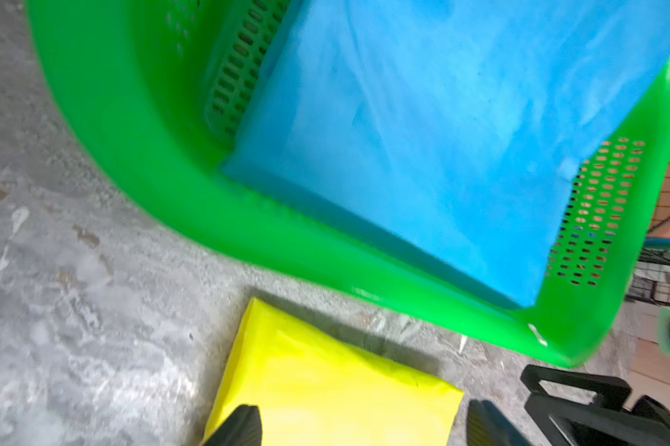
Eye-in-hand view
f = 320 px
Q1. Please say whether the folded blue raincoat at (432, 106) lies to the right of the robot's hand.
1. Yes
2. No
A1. 1.

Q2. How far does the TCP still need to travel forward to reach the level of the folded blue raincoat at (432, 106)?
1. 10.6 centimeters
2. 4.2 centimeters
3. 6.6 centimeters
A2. 1.

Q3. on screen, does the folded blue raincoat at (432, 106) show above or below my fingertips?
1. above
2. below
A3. 1.

